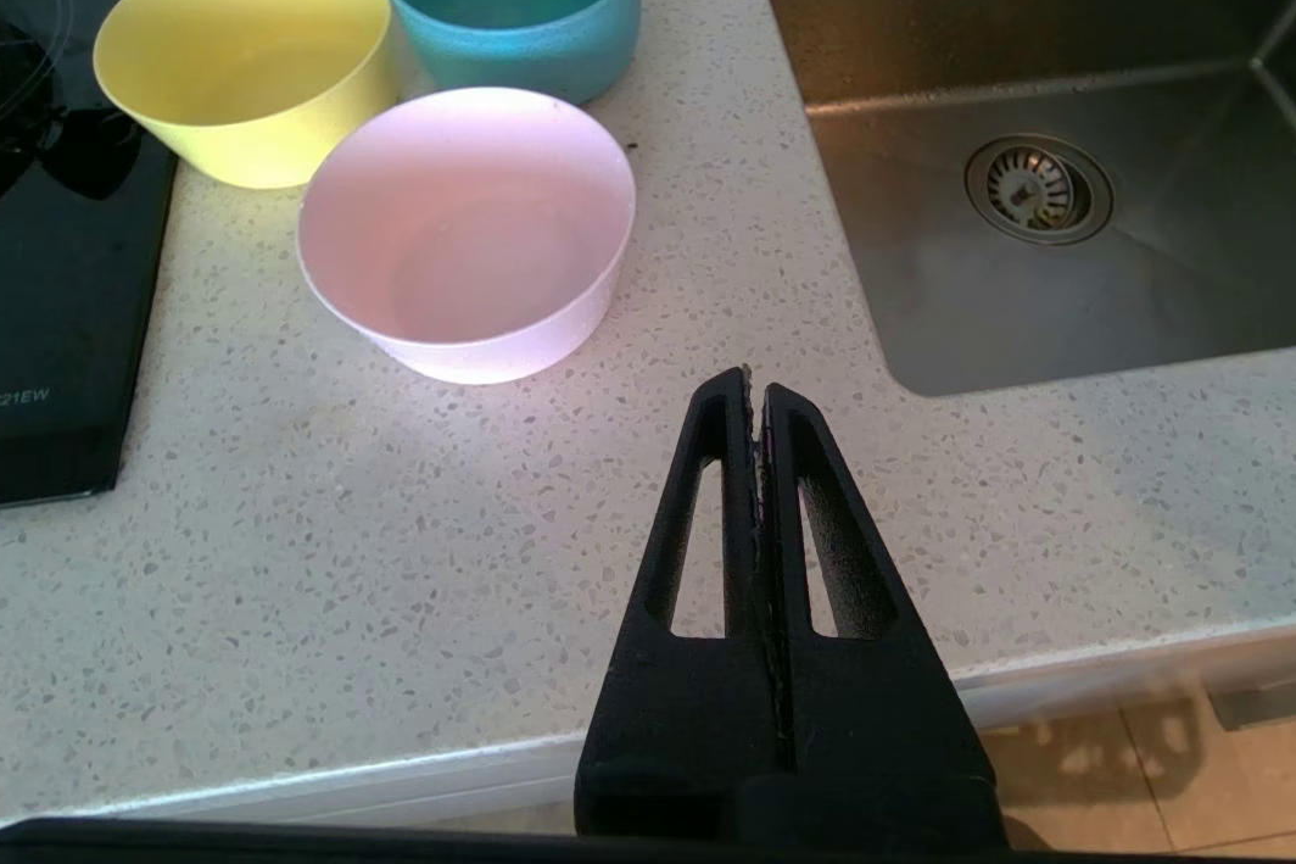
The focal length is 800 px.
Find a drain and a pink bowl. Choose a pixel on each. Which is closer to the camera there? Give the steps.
Drain: at (1038, 185), depth ~ 65.4 cm
Pink bowl: at (469, 198), depth ~ 32.1 cm
Depths: 32.1 < 65.4
Closer: pink bowl
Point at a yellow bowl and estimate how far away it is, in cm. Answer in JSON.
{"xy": [247, 70], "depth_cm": 36.4}
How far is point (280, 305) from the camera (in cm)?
31.9
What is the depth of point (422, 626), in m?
0.261
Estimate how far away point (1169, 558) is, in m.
0.269
